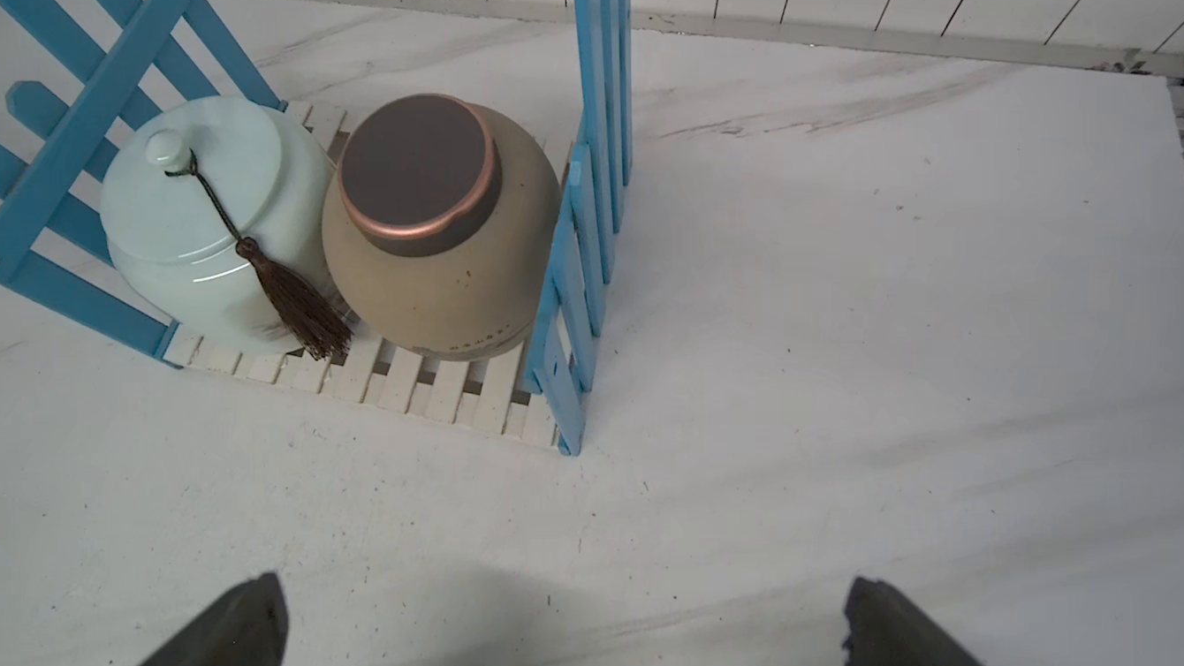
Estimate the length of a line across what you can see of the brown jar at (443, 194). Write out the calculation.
Actual size ≈ 11.4 cm
Edge pixels: (411, 349), (463, 101)
Apparent size = √((463 - 411)² + (349 - 101)²) = 253 px
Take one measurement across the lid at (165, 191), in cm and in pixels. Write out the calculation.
Actual size ≈ 9.6 cm
Edge pixels: (102, 219), (281, 142)
Apparent size = √((281 - 102)² + (219 - 142)²) = 195 px
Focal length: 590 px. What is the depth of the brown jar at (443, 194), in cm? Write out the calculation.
Distance = focal length × actual size / apparent size = 590 × 11.4 / 253 = 26.6 cm
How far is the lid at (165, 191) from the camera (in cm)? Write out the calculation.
Distance = focal length × actual size / apparent size = 590 × 9.6 / 195 = 29.0 cm
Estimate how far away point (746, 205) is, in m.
0.426
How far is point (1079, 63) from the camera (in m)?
0.468
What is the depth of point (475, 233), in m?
0.268
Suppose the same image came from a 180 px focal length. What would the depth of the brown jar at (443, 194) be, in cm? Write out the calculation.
Distance = focal length × actual size / apparent size = 180 × 11.4 / 253 = 8.1 cm
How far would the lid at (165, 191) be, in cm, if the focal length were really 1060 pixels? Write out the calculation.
Distance = focal length × actual size / apparent size = 1060 × 9.6 / 195 = 52.2 cm
